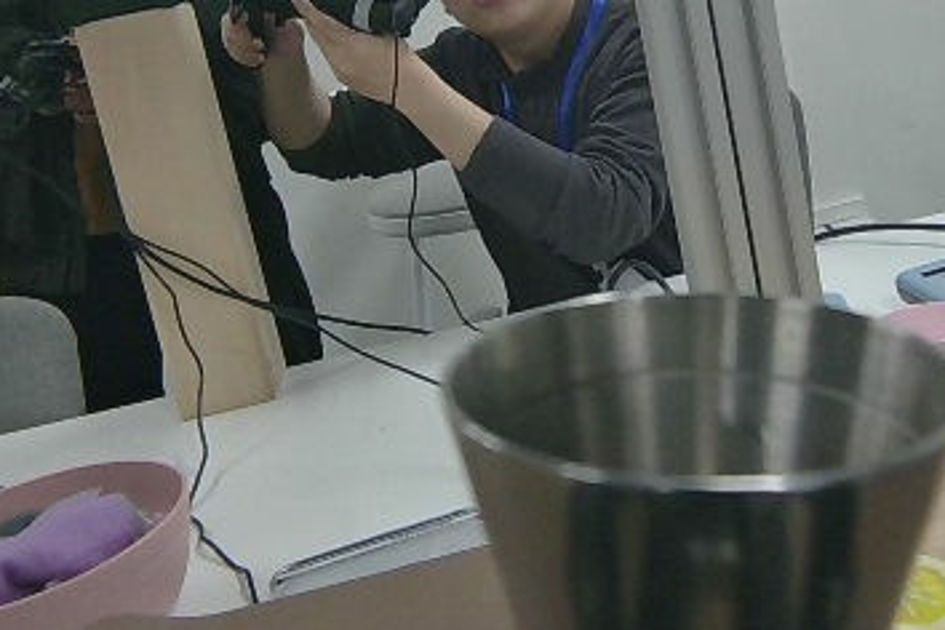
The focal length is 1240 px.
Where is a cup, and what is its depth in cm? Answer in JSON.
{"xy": [943, 316], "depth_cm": 87.5}
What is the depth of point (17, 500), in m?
0.845
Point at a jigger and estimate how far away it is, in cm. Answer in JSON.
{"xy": [609, 407], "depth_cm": 13.5}
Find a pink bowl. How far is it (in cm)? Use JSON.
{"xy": [142, 580], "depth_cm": 74.0}
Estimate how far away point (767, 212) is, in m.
0.600
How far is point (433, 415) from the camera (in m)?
1.100
